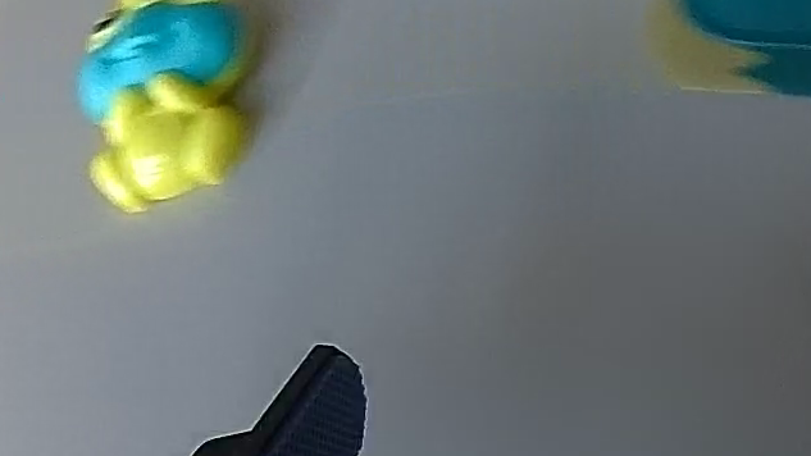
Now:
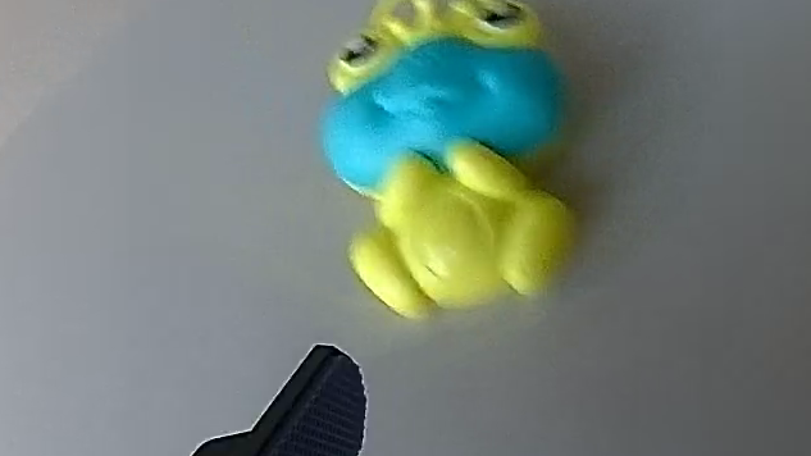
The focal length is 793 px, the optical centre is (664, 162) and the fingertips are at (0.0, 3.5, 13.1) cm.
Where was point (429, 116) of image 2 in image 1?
[139, 57]
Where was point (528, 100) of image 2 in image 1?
[212, 39]
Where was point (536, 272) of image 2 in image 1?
[214, 164]
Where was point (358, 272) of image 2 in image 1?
[95, 184]
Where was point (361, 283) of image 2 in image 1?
[98, 192]
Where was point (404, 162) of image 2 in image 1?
[122, 94]
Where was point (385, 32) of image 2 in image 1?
[122, 6]
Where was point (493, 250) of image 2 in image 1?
[180, 150]
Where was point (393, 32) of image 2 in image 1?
[127, 5]
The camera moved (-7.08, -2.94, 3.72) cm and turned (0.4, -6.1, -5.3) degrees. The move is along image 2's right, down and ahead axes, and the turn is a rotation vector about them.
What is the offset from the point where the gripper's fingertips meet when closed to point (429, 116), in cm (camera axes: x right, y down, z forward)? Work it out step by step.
Same point in image 1: (139, 57)
Lens distortion: too large to triangulate
Depth by eye ≈ 15.3 cm
Right of the camera ≈ -4.7 cm
Down from the camera ≈ -0.9 cm
Offset = (right, down, depth) − fingertips = (-4.7, -0.9, 15.3) − (0.0, 3.5, 13.1) = (-4.7, -4.4, 2.2) cm
Between the fingers? no
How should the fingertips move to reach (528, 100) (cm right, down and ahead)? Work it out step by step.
Same point in image 1: (212, 39)
Lens distortion: too large to triangulate
Depth by eye ≈ 15.9 cm
Right of the camera = (x − centre x) × depth / focal length = (528 − 664) × 15.9 / 793 = -2.7 cm
Down from the camera = (y − centre y) × depth / focal length = (100 − 162) × 15.9 / 793 = -1.2 cm
Offset = (right, down, depth) − fingertips = (-2.7, -1.2, 15.9) − (0.0, 3.5, 13.1) = (-2.7, -4.7, 2.8) cm
Between the fingers? no
